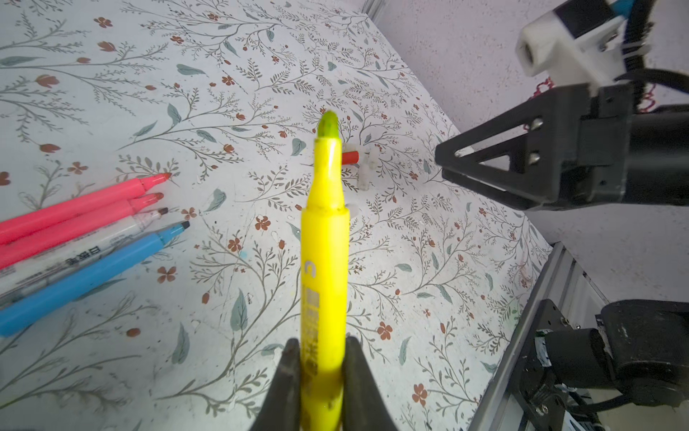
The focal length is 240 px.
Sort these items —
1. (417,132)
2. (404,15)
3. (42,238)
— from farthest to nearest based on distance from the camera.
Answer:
(404,15), (417,132), (42,238)

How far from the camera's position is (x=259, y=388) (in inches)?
7.51

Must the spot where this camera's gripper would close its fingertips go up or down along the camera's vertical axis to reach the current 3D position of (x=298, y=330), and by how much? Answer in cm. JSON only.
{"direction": "down", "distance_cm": 5.1}

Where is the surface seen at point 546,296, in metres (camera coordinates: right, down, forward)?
(0.384, 0.135, 0.417)

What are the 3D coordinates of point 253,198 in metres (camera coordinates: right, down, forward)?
(-0.078, -0.014, 0.263)

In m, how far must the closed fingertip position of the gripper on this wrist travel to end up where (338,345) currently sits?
0.028

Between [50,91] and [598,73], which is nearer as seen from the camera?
[598,73]

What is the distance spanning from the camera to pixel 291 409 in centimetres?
5.7

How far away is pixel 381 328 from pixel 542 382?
0.238 m

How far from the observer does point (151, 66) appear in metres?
0.284

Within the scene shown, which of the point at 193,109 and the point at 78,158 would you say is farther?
the point at 193,109

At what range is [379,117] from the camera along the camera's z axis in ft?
1.472

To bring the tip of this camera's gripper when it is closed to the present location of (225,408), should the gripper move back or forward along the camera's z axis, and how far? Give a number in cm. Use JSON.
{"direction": "forward", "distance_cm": 8.3}

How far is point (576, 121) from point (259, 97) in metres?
0.325

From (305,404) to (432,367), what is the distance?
0.860 feet

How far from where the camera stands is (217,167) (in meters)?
0.262

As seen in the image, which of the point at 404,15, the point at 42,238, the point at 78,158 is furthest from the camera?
the point at 404,15

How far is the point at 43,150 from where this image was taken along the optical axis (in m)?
0.201

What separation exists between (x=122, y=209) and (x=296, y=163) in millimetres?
181

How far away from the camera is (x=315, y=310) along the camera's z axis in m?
0.068

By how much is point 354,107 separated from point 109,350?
42.2 centimetres

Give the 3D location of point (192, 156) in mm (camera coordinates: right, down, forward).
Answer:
(-139, -56, 256)

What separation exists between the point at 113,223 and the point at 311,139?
0.778 ft

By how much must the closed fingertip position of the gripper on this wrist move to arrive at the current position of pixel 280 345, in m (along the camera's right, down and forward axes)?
(-0.038, 0.058, 0.117)

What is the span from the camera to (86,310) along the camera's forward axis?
169 mm

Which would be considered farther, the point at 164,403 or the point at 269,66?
the point at 269,66

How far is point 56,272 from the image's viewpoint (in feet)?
0.550
